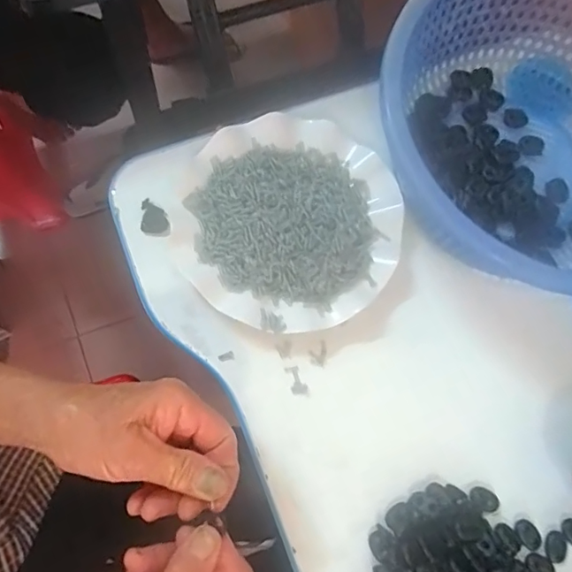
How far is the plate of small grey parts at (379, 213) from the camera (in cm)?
41.4
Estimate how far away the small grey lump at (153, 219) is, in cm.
42.9
